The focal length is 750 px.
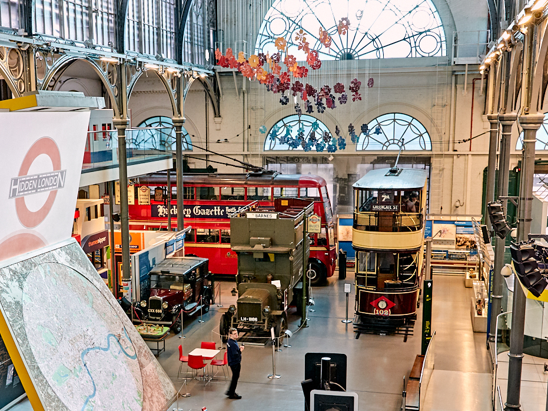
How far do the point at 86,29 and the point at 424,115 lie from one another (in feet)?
57.4

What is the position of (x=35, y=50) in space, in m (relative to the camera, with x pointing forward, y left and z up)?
(17.60, 5.68, 3.68)

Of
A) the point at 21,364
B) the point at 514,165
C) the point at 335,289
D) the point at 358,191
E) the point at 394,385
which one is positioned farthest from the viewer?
the point at 514,165

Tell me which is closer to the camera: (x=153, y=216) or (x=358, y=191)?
(x=358, y=191)

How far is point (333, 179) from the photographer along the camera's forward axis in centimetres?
3514

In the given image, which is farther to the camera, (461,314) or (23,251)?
(461,314)

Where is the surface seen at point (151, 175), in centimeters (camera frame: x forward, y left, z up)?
(3236, 536, 128)

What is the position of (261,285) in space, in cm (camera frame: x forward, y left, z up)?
(1965, 34, -212)

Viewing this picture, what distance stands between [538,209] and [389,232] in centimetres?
437

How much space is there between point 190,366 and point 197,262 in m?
6.42

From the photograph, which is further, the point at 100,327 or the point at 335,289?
the point at 335,289

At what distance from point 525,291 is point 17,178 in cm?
851

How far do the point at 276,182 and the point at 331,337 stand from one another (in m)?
8.43

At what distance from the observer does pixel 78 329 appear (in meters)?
11.9

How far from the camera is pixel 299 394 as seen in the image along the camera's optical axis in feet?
48.8

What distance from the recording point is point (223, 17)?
117 feet

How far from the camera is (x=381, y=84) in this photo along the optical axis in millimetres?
34520

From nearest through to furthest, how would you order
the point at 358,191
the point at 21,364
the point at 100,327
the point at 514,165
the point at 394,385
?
the point at 21,364 → the point at 100,327 → the point at 394,385 → the point at 358,191 → the point at 514,165

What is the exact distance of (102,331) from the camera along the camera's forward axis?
41.0ft

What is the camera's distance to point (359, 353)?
18.0 m

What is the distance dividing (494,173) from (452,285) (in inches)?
263

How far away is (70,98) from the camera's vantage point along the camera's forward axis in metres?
11.1

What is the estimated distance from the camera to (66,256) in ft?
42.4
